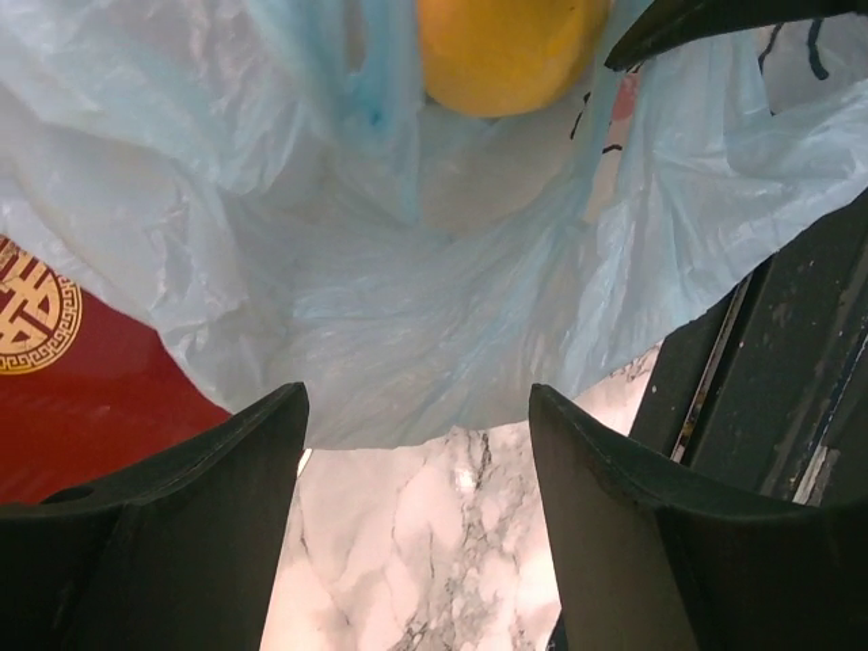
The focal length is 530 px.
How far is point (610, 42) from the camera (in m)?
0.172
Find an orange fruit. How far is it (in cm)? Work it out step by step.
Position in the image: (498, 57)
Endpoints: (422, 58), (590, 58)
Size in pixels = 590 - 422 = 168 px
Real size: about 5.6 cm
Distance = focal length * real size / size in pixels = 530 * 5.6 / 168 = 17.7 cm
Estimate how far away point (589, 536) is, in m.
0.094
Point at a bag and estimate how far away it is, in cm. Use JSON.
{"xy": [221, 172], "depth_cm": 20.0}
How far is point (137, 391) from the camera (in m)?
0.243
